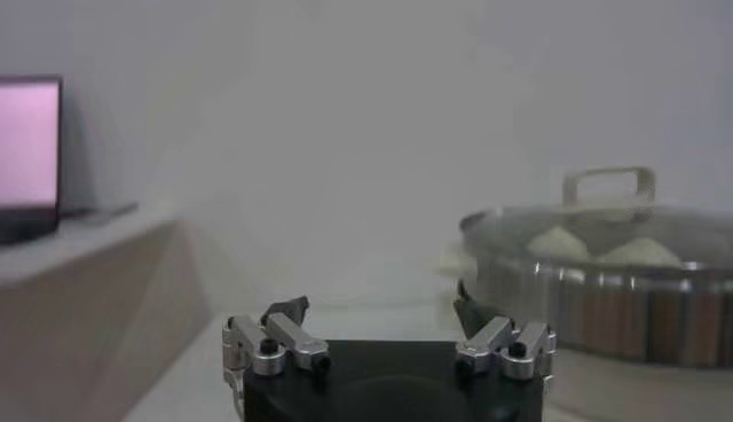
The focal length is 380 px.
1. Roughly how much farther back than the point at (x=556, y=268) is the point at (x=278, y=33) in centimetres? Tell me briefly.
It's 37.3 centimetres farther away.
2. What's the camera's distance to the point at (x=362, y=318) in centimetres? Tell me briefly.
The point at (x=362, y=318) sits about 69.3 centimetres away.
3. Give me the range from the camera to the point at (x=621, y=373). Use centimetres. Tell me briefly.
Around 27.1 centimetres.
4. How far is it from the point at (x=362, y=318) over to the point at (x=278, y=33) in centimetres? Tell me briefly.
roughly 52.9 centimetres
